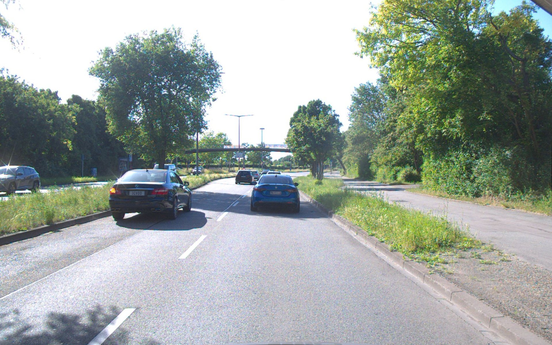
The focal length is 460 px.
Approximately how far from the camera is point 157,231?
38.5 feet

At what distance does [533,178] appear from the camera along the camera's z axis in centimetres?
1702

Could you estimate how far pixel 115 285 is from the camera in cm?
622

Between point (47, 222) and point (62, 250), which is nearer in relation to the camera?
point (62, 250)

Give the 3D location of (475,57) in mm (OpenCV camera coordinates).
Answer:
(7152, -3911, 17045)

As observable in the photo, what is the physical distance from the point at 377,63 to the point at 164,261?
1616cm

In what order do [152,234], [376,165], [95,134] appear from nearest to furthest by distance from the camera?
[152,234]
[376,165]
[95,134]

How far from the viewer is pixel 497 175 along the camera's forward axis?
18.3m

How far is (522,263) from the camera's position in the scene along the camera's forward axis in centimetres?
736

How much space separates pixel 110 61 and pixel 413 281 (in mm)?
29234

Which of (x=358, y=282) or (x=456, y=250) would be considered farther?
(x=456, y=250)

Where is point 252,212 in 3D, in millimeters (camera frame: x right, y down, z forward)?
(-1020, 1525, 17182)

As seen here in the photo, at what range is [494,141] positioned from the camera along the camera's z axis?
65.0 ft

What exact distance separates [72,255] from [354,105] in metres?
62.7

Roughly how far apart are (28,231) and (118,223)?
2920 millimetres

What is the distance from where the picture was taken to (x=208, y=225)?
12913mm

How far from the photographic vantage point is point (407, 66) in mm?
19676

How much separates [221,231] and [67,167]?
58.7m

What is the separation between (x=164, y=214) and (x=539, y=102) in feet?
60.3

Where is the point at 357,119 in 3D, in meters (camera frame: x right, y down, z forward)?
(11.11, -6.84, 66.76)

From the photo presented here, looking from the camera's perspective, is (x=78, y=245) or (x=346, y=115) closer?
(x=78, y=245)

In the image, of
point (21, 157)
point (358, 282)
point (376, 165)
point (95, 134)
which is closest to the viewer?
point (358, 282)

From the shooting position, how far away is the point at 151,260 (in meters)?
7.94
